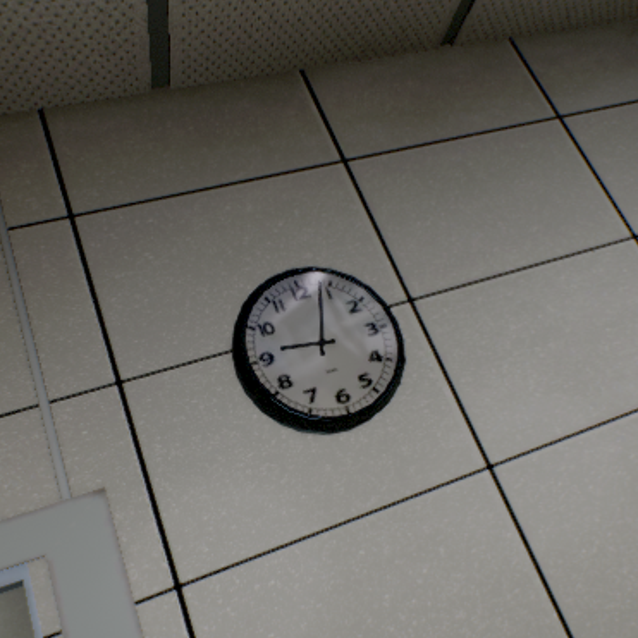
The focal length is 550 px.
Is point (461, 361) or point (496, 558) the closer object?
point (496, 558)

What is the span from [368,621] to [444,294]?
88cm

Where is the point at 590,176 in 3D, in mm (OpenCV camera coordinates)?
(873, -454, 1938)

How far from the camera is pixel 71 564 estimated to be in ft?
3.53

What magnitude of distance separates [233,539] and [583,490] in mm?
906

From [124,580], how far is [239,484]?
0.32 m

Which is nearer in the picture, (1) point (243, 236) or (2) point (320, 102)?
(1) point (243, 236)

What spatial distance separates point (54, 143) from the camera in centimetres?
152

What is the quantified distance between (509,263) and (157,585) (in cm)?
130

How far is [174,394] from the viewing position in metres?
1.30

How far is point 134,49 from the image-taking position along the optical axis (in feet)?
5.01

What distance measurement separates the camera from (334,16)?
172 centimetres

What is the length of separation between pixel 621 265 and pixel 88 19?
5.45 ft

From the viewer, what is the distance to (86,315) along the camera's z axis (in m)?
1.33

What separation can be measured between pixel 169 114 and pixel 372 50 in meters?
0.72

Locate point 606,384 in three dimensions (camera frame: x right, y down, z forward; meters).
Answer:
(0.79, 0.19, 1.60)

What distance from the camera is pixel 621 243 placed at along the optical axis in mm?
1843

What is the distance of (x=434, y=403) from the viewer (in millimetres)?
1456

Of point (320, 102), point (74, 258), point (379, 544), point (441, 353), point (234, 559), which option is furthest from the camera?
point (320, 102)

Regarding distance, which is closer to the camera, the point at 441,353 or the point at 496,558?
the point at 496,558

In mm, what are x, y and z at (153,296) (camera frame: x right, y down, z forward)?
(-432, -54, 1398)

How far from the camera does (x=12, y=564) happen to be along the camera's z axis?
1.05 meters

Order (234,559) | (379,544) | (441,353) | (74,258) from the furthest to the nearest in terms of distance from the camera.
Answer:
(441,353) → (74,258) → (379,544) → (234,559)
